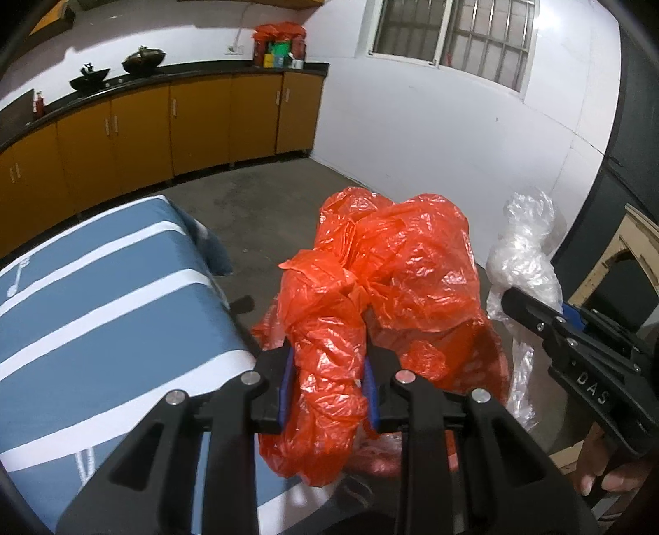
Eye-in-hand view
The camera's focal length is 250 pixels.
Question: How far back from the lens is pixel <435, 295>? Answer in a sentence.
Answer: The distance from the camera to pixel <435, 295> is 9.8 cm.

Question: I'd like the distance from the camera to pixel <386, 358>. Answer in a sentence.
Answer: Pixel <386, 358> has a depth from the camera of 8.8 cm.

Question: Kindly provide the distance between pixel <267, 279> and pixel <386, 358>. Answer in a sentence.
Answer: Between pixel <267, 279> and pixel <386, 358>, the distance is 91.4 cm.

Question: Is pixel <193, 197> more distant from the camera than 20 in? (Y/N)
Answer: Y.

